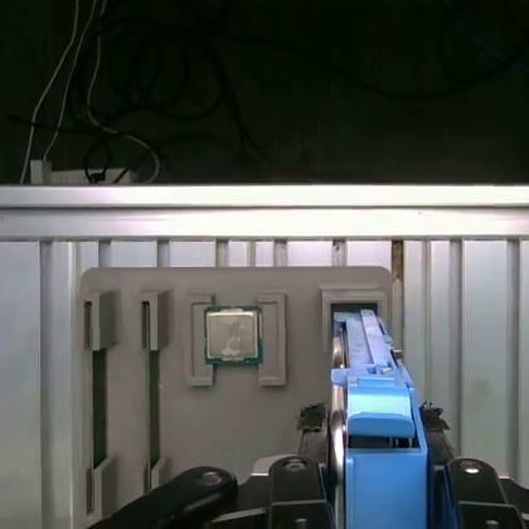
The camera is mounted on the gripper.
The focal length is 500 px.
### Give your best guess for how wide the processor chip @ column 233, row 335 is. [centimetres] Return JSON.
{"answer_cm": 3.6}

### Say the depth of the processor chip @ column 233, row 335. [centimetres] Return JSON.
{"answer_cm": 31.9}

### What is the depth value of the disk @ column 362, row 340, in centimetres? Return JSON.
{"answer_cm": 20.3}

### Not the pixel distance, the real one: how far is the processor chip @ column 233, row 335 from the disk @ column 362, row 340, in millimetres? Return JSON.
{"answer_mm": 139}

